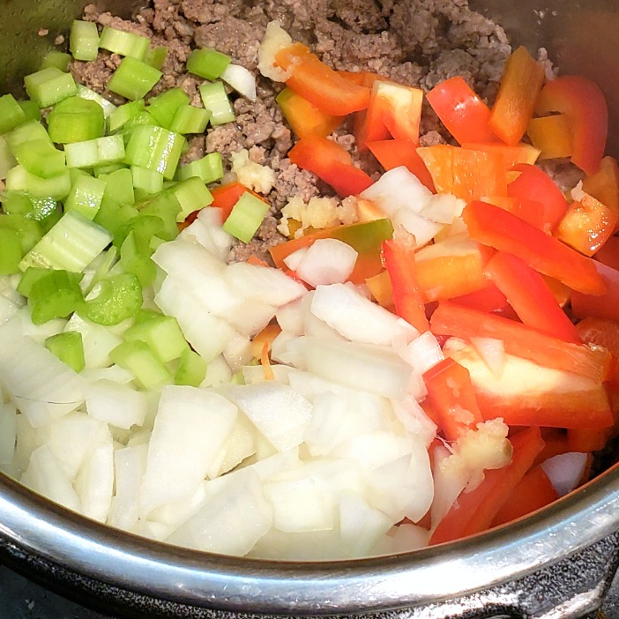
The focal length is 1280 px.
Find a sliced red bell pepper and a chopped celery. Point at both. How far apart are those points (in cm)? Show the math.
Sliced red bell pepper: at (521, 339), depth ~ 33.0 cm
Chopped celery: at (68, 244), depth ~ 35.0 cm
Difference across the image ~ 12.2 cm
Depth difference = 35.0 - 33.0 = 2.0 cm
Distance = sqrt(difference across the image**2 + depth difference**2) = sqrt(12.2**2 + 2.0**2) = 12.4 cm
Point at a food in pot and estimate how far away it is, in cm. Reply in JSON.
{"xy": [289, 272], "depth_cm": 35.8}
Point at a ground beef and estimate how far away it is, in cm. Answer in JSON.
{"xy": [316, 21], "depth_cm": 39.4}
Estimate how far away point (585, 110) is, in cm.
36.9
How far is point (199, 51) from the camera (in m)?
0.391
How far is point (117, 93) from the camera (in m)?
0.386
